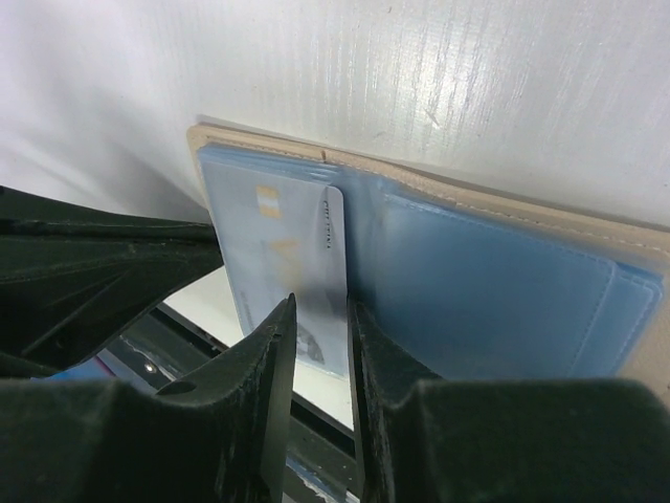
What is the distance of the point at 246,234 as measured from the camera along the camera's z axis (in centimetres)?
14.9

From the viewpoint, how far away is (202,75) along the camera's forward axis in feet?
0.44

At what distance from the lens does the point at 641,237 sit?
8.4 cm

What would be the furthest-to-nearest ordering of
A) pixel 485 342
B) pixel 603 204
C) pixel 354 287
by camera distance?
pixel 354 287
pixel 485 342
pixel 603 204

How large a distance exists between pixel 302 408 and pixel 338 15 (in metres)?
0.20

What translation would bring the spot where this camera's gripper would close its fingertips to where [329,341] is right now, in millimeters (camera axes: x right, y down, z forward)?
(3, 15, 13)

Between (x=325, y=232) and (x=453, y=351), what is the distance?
0.180ft

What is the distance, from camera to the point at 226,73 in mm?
128

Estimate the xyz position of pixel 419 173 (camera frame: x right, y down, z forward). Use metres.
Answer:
(0.021, -0.021, 0.108)

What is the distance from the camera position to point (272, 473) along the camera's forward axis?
0.10 m

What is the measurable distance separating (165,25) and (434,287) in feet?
0.39

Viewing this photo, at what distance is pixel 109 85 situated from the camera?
6.63 inches

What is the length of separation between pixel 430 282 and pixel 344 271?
2.9 centimetres

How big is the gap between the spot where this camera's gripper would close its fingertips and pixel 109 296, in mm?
85

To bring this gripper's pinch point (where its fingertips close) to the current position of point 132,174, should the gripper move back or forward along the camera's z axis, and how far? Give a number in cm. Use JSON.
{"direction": "forward", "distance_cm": 4.8}

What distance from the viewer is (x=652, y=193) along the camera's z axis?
8.0 cm

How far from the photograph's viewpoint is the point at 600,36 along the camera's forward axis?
7.2cm

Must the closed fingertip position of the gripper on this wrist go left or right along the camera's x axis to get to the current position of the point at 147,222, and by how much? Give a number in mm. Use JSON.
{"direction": "left", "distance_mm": 68}

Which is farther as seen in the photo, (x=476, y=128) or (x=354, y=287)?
(x=354, y=287)

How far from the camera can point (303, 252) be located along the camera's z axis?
139 mm

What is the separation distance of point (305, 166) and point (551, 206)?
67mm

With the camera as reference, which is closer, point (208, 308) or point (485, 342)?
point (485, 342)

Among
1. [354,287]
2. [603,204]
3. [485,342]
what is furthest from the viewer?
[354,287]

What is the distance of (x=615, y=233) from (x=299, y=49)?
8.8 centimetres

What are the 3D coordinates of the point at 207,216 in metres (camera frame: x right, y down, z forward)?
(-0.056, -0.016, 0.177)

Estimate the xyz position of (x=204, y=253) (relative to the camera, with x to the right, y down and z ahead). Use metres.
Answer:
(-0.054, 0.000, 0.166)

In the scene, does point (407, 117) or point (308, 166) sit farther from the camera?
point (308, 166)
